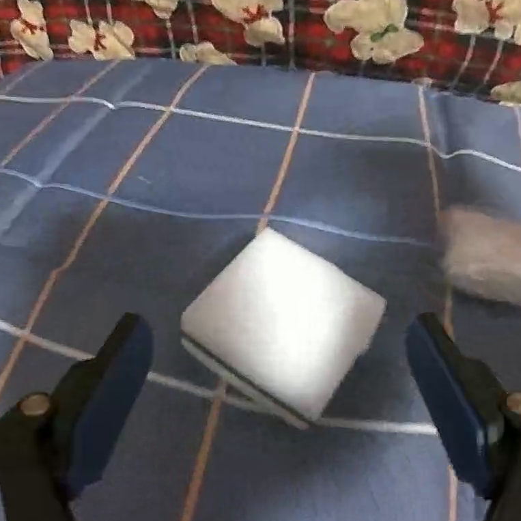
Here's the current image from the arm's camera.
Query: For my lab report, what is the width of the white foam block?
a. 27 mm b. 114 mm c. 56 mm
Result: c
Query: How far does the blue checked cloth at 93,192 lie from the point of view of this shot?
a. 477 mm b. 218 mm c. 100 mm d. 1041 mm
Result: b
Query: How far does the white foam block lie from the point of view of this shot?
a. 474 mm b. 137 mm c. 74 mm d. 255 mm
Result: b
